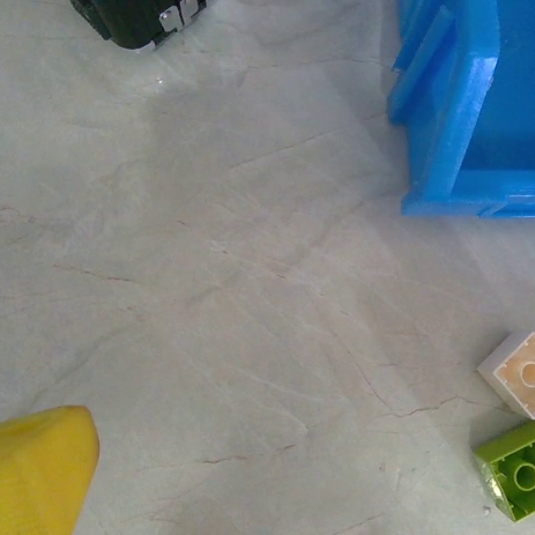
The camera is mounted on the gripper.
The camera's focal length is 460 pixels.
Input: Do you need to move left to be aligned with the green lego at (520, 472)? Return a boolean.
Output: false
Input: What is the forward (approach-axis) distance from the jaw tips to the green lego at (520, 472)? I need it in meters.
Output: 0.09
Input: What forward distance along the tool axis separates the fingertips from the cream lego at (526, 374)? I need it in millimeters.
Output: 112
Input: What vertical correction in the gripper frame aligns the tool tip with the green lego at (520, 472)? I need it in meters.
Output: 0.12 down
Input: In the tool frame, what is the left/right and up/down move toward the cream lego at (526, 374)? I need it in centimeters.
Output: 11 to the right, then 8 down
